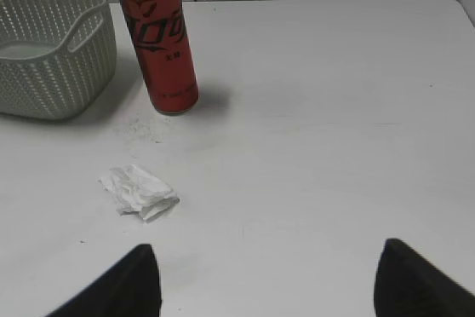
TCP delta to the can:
Left: 96 millimeters, up: 27 millimeters and forward: 321 millimeters
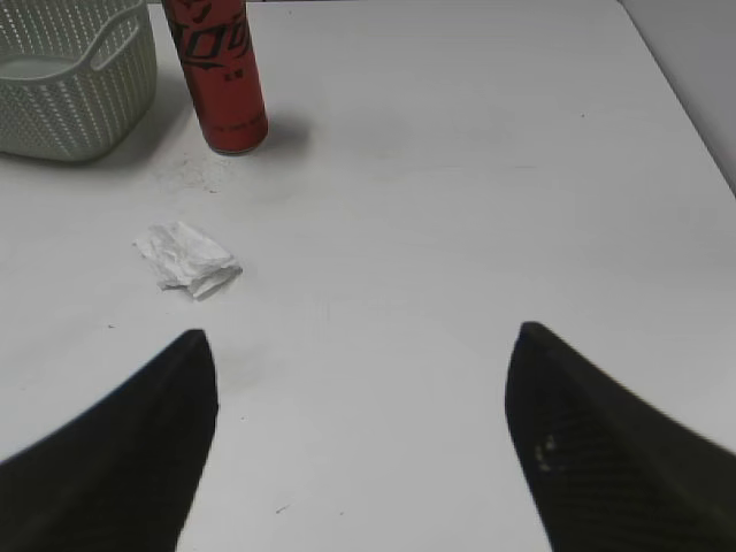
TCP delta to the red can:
Left: 96 millimeters, up: 23 millimeters and forward: 322 millimeters
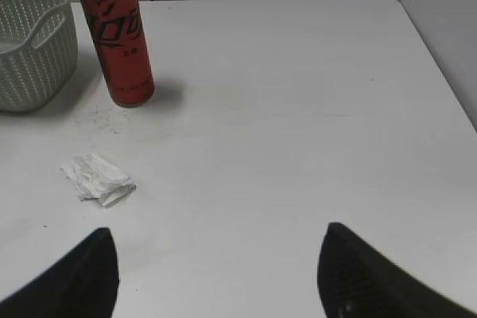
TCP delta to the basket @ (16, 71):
Left: 200 millimeters, up: 6 millimeters and forward: 312 millimeters
